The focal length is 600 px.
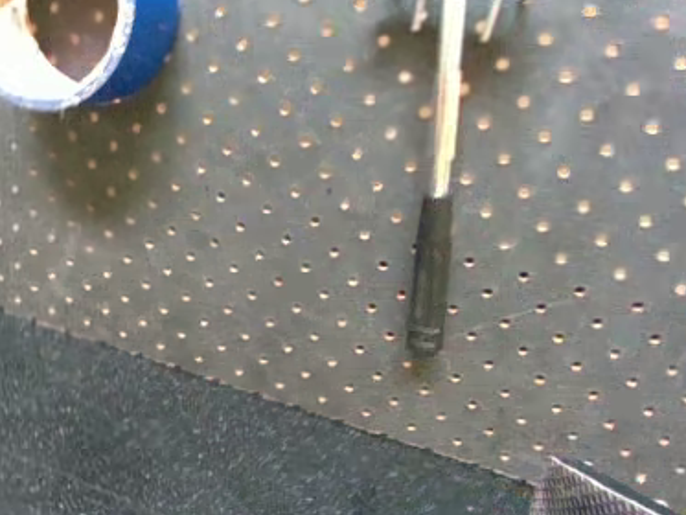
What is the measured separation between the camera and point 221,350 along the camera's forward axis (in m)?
0.350

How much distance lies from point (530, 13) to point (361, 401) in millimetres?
209

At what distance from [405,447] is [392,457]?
0.038 ft

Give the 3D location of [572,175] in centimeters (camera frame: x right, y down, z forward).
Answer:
(9.8, -3.5, 28.1)

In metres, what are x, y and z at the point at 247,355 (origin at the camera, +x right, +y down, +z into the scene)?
(-0.057, 0.058, 0.349)

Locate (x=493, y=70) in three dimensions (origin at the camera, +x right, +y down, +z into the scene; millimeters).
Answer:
(62, -79, 271)

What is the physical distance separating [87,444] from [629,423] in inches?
10.85

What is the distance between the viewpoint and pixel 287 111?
0.295m

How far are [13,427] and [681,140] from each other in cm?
33.9

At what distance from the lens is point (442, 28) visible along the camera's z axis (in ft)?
0.853

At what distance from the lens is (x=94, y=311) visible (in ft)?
1.174

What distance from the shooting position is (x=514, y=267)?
0.985 feet

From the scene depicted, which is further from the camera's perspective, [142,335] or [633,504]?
[142,335]

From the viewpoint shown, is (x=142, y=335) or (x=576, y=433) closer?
(x=576, y=433)

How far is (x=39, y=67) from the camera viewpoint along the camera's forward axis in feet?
0.957

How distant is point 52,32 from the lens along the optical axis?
29.9 cm

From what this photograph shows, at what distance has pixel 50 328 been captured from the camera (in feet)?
1.205

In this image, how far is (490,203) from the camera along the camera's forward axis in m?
0.291

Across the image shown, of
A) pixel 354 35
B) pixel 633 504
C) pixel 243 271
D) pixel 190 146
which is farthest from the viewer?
pixel 243 271

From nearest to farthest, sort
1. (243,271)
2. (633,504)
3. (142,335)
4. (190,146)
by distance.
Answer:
(633,504), (190,146), (243,271), (142,335)

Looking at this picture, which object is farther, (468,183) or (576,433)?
(576,433)

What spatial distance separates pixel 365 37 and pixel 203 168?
0.104m

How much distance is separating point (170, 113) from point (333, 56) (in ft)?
0.291
